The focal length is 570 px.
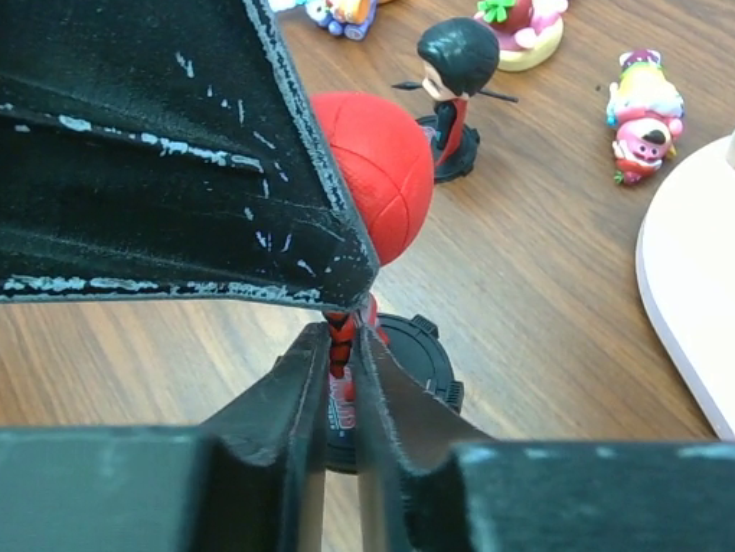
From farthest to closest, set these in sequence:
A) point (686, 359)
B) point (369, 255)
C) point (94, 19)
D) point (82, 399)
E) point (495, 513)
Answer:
point (82, 399), point (686, 359), point (369, 255), point (94, 19), point (495, 513)

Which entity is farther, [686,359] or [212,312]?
[212,312]

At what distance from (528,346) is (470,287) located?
45mm

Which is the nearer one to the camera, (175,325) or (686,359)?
(686,359)

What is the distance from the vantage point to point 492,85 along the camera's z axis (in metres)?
0.40

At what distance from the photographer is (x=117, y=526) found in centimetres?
3.1

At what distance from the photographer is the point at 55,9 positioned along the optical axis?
0.215ft

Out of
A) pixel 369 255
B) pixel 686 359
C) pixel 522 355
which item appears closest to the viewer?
pixel 369 255

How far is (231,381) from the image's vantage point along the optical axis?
315 millimetres

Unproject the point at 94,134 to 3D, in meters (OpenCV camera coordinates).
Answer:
(-0.036, -0.019, 0.073)

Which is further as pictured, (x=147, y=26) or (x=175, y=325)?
(x=175, y=325)

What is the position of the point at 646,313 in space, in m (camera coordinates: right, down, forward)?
(0.146, 0.020, 0.302)

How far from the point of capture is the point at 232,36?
0.08 m

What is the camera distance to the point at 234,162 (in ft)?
0.28

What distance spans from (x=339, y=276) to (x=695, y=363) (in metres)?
0.22

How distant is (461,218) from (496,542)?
1.057ft

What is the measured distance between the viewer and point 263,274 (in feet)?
0.32

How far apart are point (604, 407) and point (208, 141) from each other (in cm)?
25.8

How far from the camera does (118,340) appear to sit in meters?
0.34

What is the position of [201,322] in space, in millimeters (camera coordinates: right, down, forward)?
(-99, 27, 335)

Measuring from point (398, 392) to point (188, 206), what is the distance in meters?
0.05

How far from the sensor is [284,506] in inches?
2.49

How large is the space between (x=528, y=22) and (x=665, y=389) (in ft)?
0.79
